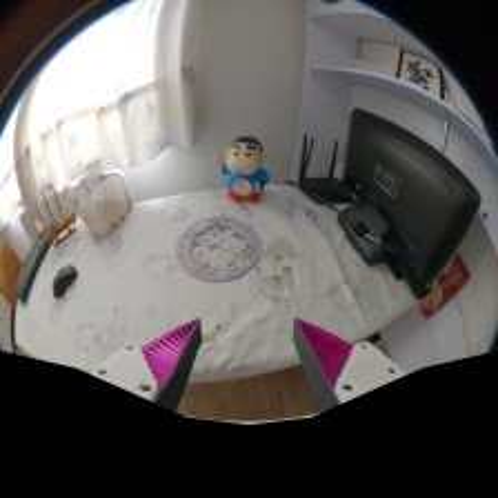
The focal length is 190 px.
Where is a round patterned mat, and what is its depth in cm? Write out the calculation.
Position in the image: (221, 245)
Edges: (176, 249), (261, 249)
Size in the image = 261 − 176 = 85 px
Real size ≈ 22.6 cm
Depth = focal length × real size / size in the image = 190 × 22.6 / 85 = 50.5 cm
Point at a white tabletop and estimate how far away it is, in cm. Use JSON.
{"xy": [134, 279], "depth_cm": 42.0}
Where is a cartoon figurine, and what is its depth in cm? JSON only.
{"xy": [241, 167], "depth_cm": 52.5}
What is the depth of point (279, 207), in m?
0.64
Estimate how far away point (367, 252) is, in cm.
47.2
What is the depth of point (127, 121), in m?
0.48
